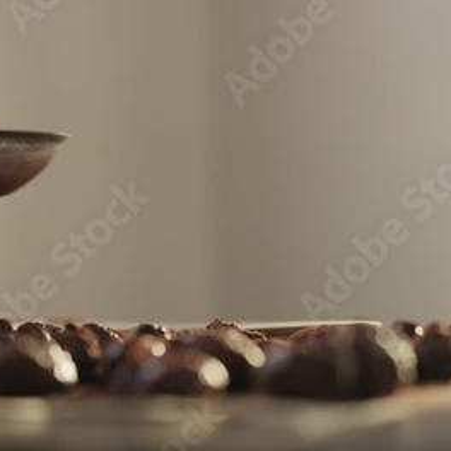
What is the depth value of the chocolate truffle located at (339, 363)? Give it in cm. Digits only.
47.2

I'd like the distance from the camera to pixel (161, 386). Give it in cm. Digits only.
47.5

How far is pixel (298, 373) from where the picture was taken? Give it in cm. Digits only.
47.3

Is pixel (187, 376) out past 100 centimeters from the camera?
no

